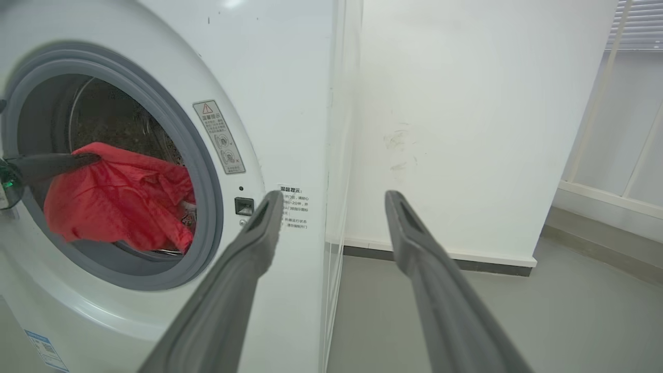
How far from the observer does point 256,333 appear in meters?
0.352

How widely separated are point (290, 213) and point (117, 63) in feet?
0.797

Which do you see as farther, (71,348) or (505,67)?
(505,67)

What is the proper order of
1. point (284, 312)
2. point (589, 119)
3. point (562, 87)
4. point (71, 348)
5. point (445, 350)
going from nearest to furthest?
point (445, 350)
point (284, 312)
point (71, 348)
point (562, 87)
point (589, 119)

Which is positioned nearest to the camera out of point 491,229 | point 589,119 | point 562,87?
point 562,87

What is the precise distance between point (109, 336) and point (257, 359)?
0.274m

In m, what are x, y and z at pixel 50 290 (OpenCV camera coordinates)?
(-0.473, 0.181, 0.404)

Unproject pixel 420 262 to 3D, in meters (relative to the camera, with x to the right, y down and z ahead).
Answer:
(0.028, 0.025, 0.080)

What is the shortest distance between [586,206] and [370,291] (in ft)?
4.008

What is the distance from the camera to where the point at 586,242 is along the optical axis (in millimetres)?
1073

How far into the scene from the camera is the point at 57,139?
0.396m

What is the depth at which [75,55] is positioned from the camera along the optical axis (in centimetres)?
26.6

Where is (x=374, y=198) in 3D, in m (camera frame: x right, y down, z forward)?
(0.156, 0.052, 0.910)

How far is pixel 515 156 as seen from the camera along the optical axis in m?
0.785

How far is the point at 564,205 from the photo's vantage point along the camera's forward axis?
1277 millimetres

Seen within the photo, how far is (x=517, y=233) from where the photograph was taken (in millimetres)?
866

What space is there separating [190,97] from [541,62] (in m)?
0.877

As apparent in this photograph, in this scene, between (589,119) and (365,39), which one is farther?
(589,119)

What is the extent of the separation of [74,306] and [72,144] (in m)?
0.276

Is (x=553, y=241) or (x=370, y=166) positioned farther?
(x=553, y=241)

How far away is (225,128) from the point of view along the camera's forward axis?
0.272m

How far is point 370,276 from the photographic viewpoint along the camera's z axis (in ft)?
2.966

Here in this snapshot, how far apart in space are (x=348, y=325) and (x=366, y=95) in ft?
2.240
